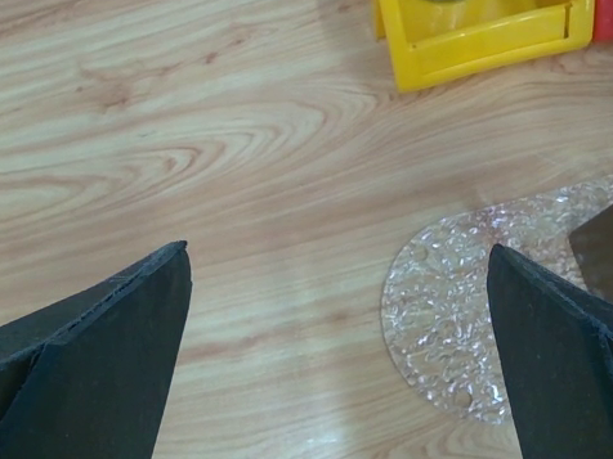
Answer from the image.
forward end effector travel left to the yellow bin at 523,19 (cm)	19.7
L/R of the yellow bin at 523,19 w.r.t. gripper	right
